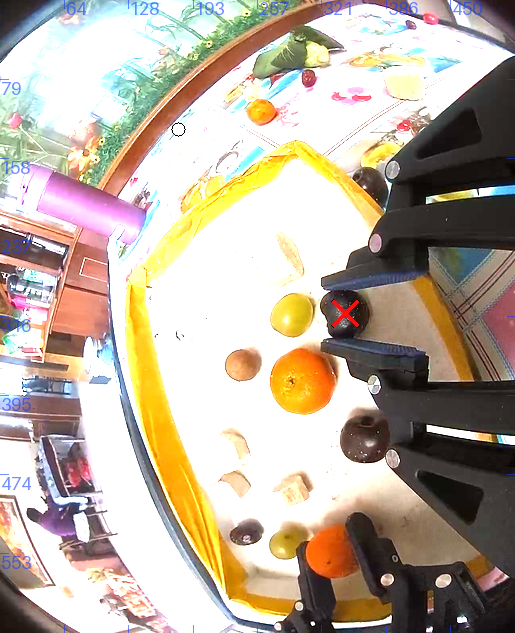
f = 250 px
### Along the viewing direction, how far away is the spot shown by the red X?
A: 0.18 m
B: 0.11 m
B

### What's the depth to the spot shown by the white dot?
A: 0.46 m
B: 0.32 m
B

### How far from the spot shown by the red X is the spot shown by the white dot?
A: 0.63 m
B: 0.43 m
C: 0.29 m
B

